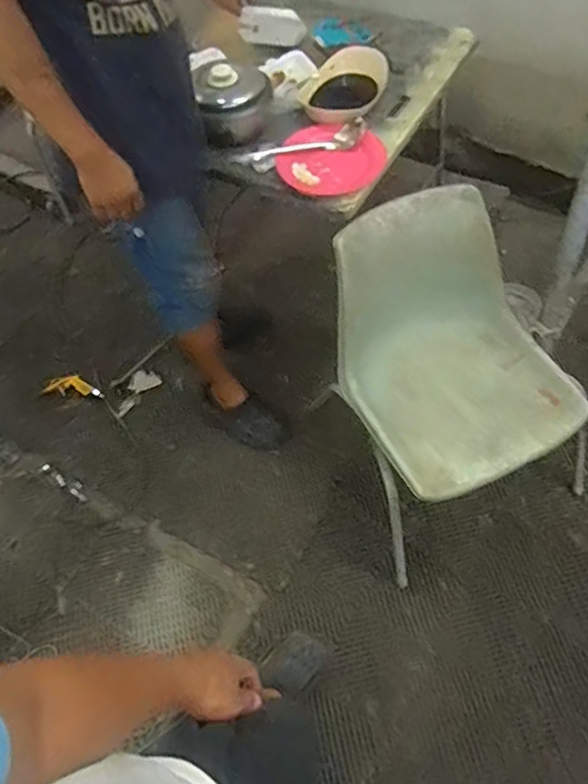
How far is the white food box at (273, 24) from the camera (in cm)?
155.1
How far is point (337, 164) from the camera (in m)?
1.35
